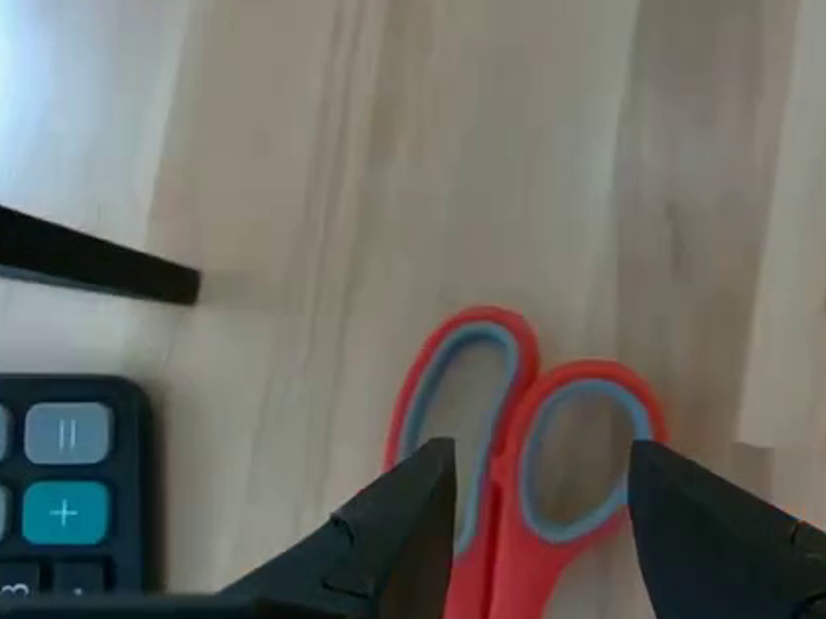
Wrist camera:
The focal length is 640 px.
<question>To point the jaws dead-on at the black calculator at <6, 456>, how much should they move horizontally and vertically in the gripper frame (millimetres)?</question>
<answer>left: 144; down: 28</answer>
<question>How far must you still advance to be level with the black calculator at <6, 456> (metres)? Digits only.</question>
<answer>0.056</answer>
